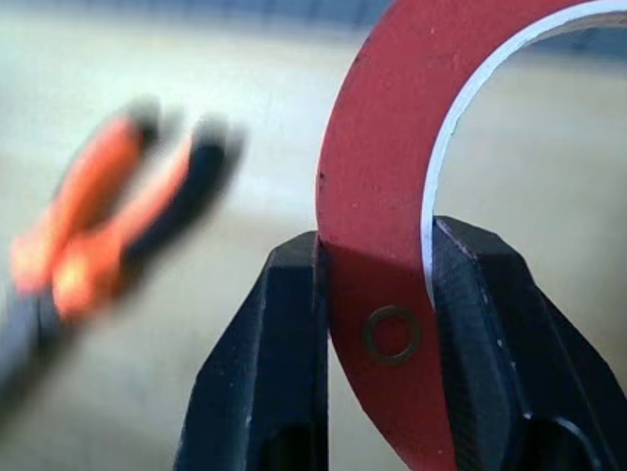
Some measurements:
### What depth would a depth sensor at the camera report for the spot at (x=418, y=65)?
9.6 cm

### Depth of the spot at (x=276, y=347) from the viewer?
6.8 cm

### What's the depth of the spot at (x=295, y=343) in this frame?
6.8 cm

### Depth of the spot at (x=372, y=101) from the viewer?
9.6 cm

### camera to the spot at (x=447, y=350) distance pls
8.3 cm

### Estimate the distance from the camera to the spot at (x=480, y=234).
9.0 cm

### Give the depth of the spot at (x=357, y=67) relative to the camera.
9.6 cm

